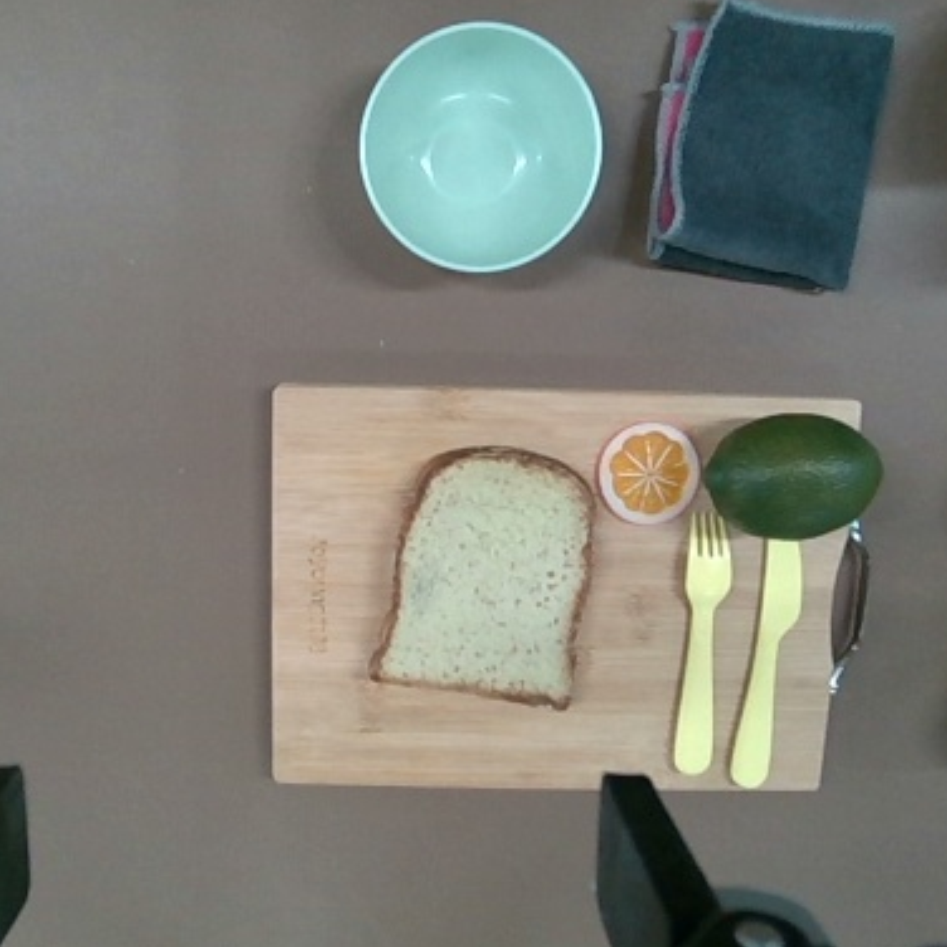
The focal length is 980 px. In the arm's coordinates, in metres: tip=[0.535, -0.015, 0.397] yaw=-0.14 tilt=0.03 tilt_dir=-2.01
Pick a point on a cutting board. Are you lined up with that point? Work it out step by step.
Cutting board: at (356, 449)
Where the gripper would land: (365, 450)
Gap right in the picture: about -0.005 m
Gap up in the picture: about 0.000 m
Picture right, in the arm's axes = (cos(yaw), sin(yaw)) = (cos(-0.14), sin(-0.14)) = (0.990, -0.140)
Picture up, in the arm's axes = (-sin(yaw), cos(yaw)) = (0.140, 0.990)
Move = gap right * picture right + gap up * picture up = -0.005 * (0.990, -0.140) + 0.000 * (0.140, 0.990) = (-0.005, 0.001) m
Goal = tip + move = (0.535, -0.015) + (-0.005, 0.001) = (0.530, -0.014) m
Distance to move = sqrt((-0.005)^2 + 0.001^2) = 0.005 m
Lined up (within 0.02 m)? 0.005 < 0.02, so yes
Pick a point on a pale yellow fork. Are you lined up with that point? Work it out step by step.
Pale yellow fork: at (708, 583)
Where the gripper would land: (365, 450)
Gap right in the picture: about 0.193 m
Gap up in the picture: about -0.078 m
Picture right, in the arm's axes = (cos(yaw), sin(yaw)) = (cos(-0.14), sin(-0.14)) = (0.990, -0.140)
Picture up, in the arm's axes = (-sin(yaw), cos(yaw)) = (0.140, 0.990)
Move = gap right * picture right + gap up * picture up = 0.193 * (0.990, -0.140) + (-0.078) * (0.140, 0.990) = (0.180, -0.104) m
Goal = tip + move = (0.535, -0.015) + (0.180, -0.104) = (0.715, -0.119) m
Distance to move = sqrt(0.180^2 + (-0.104)^2) = 0.208 m
Lined up (within 0.02 m)? 0.208 >= 0.02, so no
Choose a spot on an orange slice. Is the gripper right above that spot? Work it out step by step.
Orange slice: at (651, 462)
Where the gripper would land: (365, 450)
Gap right in the picture: about 0.159 m
Gap up in the picture: about -0.009 m
Picture right, in the arm's axes = (cos(yaw), sin(yaw)) = (cos(-0.14), sin(-0.14)) = (0.990, -0.140)
Picture up, in the arm's axes = (-sin(yaw), cos(yaw)) = (0.140, 0.990)
Move = gap right * picture right + gap up * picture up = 0.159 * (0.990, -0.140) + (-0.009) * (0.140, 0.990) = (0.156, -0.031) m
Goal = tip + move = (0.535, -0.015) + (0.156, -0.031) = (0.691, -0.046) m
Distance to move = sqrt(0.156^2 + (-0.031)^2) = 0.159 m
Lined up (within 0.02 m)? 0.159 >= 0.02, so no
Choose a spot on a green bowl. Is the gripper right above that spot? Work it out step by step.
Green bowl: at (477, 137)
Where the gripper would land: (365, 450)
Gap right in the picture: about 0.062 m
Gap up in the picture: about 0.168 m
Picture right, in the arm's axes = (cos(yaw), sin(yaw)) = (cos(-0.14), sin(-0.14)) = (0.990, -0.140)
Picture up, in the arm's axes = (-sin(yaw), cos(yaw)) = (0.140, 0.990)
Move = gap right * picture right + gap up * picture up = 0.062 * (0.990, -0.140) + 0.168 * (0.140, 0.990) = (0.085, 0.158) m
Goal = tip + move = (0.535, -0.015) + (0.085, 0.158) = (0.620, 0.143) m
Distance to move = sqrt(0.085^2 + 0.158^2) = 0.179 m
Lined up (within 0.02 m)? 0.179 >= 0.02, so no
